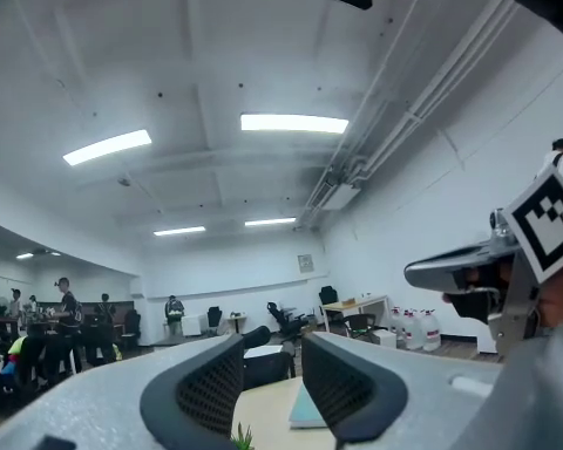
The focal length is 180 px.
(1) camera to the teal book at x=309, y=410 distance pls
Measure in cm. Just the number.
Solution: 38.1
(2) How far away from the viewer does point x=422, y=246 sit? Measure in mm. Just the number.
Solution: 2286
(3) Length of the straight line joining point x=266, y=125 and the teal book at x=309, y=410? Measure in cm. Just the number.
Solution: 218.9
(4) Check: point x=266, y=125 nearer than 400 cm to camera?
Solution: Yes
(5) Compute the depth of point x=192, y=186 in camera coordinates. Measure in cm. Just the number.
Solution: 340.1
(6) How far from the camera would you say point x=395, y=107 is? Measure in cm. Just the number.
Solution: 231.2
